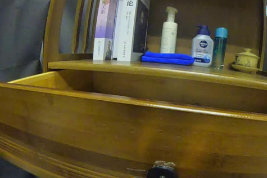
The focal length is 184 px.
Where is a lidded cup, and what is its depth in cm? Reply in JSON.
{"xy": [246, 60], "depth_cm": 47.2}
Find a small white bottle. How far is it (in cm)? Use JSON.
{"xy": [202, 47], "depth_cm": 46.9}
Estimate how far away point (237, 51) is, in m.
0.559
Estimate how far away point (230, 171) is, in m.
0.145
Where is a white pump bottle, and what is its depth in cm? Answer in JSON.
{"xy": [169, 32], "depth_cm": 47.6}
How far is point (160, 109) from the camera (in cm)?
13.3
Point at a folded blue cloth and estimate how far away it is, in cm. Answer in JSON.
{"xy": [167, 58], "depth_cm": 44.3}
